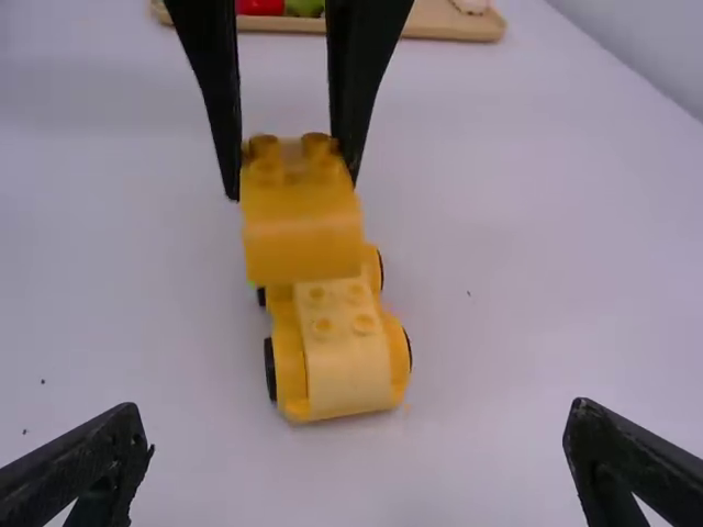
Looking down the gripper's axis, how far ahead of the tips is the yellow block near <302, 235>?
0.037 metres.
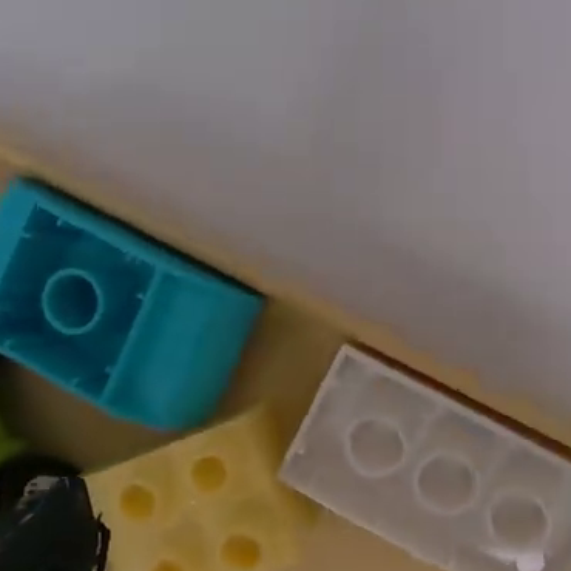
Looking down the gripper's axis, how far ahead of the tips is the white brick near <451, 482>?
0.024 metres.
